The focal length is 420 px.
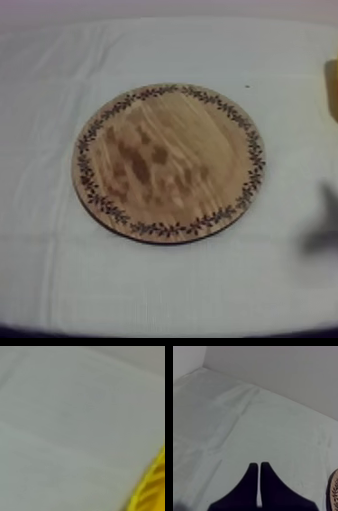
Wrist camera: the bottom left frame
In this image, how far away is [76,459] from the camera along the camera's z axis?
1.606 feet

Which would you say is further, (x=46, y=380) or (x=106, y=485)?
(x=46, y=380)

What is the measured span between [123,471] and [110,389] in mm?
142

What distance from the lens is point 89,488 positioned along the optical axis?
0.465 metres

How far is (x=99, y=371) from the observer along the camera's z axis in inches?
23.90

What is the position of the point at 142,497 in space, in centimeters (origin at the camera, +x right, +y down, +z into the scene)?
(5.4, 6.2, 37.3)

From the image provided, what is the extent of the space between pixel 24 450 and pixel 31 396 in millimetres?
90

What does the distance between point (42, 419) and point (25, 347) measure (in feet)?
0.476

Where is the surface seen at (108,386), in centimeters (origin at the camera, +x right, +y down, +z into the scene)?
(3.7, -6.0, 58.9)

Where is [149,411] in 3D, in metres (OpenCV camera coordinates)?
(0.092, -0.023, 0.570)

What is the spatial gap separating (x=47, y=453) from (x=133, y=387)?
184 mm

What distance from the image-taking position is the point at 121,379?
604mm

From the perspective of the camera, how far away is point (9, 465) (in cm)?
46.3

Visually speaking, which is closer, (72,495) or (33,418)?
(72,495)

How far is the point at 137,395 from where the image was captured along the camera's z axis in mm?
587

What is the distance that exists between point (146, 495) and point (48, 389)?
9.18 inches

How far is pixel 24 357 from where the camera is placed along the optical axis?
59.3 centimetres

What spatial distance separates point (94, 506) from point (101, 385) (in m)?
0.199

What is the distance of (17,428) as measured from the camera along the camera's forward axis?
1.646ft

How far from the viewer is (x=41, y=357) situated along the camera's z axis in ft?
1.970
